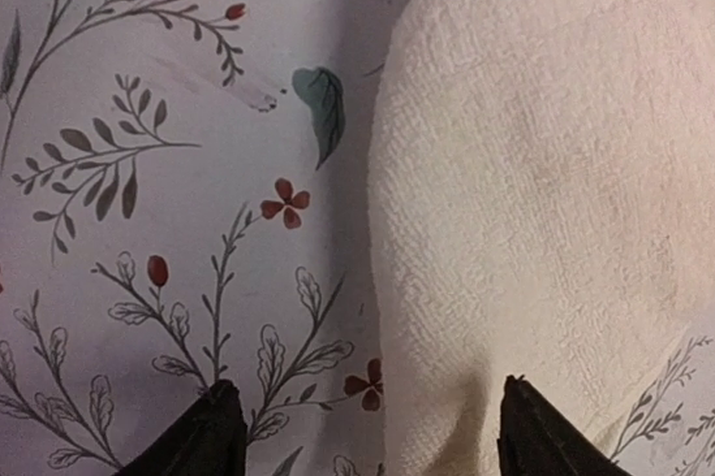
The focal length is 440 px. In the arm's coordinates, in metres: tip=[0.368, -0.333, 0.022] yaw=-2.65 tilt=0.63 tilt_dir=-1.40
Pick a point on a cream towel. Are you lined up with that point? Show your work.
Cream towel: pixel (503, 264)
Spot straight below the gripper: (357, 381)
Error right in the image ≈ 0.038 m
Error up in the image ≈ 0.032 m
Image right, in the arm's axes = (cos(yaw), sin(yaw)) = (cos(-2.65), sin(-2.65)) = (-0.882, -0.472)
Image up, in the arm's axes = (-sin(yaw), cos(yaw)) = (0.472, -0.882)
Move = error right × image right + error up × image up = 0.038 × (-0.882, -0.472) + 0.032 × (0.472, -0.882) = (-0.018, -0.046) m
Goal = tip + move = (0.368, -0.333) + (-0.018, -0.046) = (0.350, -0.379) m
Distance to move = √((-0.018)² + (-0.046)²) = 0.049 m
Lined up (within 0.02 m)? 0.049 ≥ 0.02, so no
